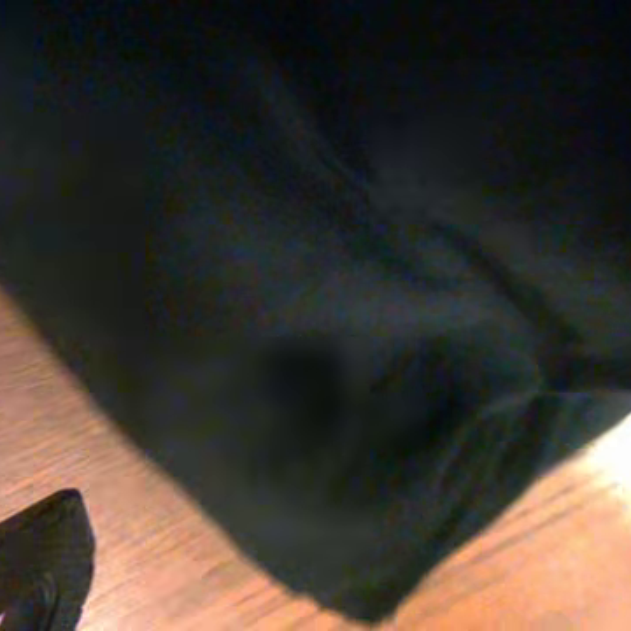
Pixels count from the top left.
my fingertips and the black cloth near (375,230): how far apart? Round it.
4 inches.
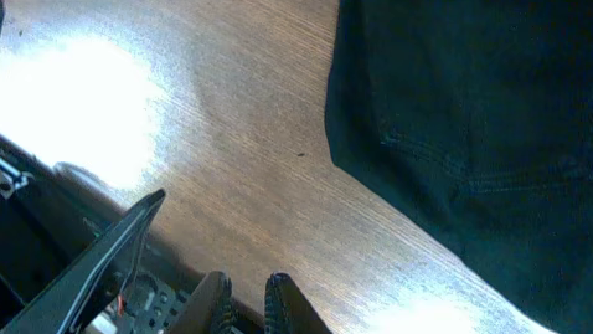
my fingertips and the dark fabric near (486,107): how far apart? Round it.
10 inches.
